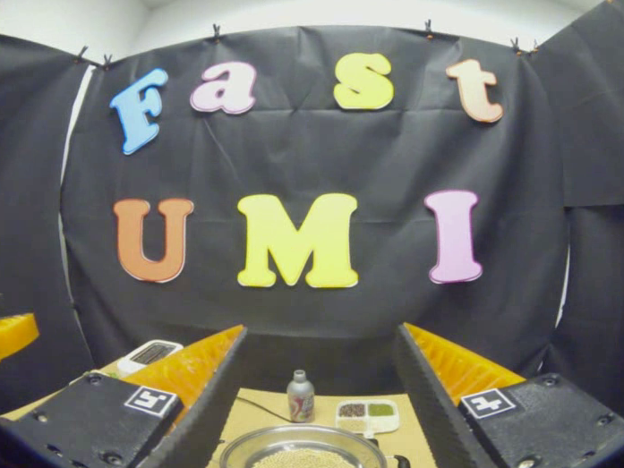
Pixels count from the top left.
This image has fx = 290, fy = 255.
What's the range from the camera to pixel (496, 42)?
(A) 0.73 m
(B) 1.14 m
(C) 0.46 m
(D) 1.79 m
A

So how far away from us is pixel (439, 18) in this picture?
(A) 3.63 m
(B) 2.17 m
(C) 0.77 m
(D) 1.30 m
C

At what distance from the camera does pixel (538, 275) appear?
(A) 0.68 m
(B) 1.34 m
A

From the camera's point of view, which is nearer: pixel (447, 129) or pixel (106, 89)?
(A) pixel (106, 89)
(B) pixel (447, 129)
B

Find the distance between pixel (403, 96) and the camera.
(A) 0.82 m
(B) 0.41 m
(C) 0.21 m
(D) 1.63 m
A

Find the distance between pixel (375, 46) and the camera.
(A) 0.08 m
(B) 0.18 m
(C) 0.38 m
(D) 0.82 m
D

